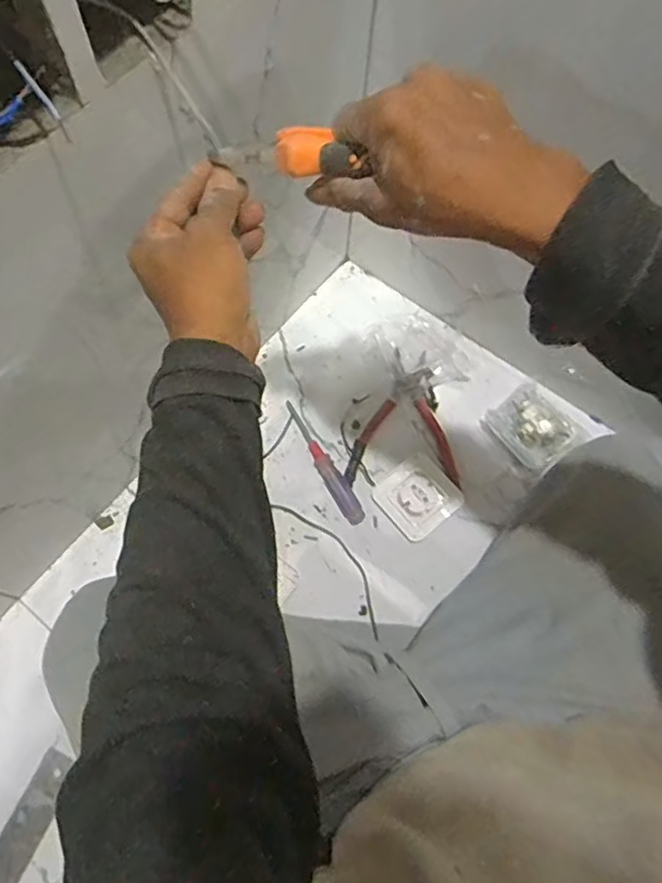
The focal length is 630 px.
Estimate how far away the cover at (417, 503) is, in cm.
71.9
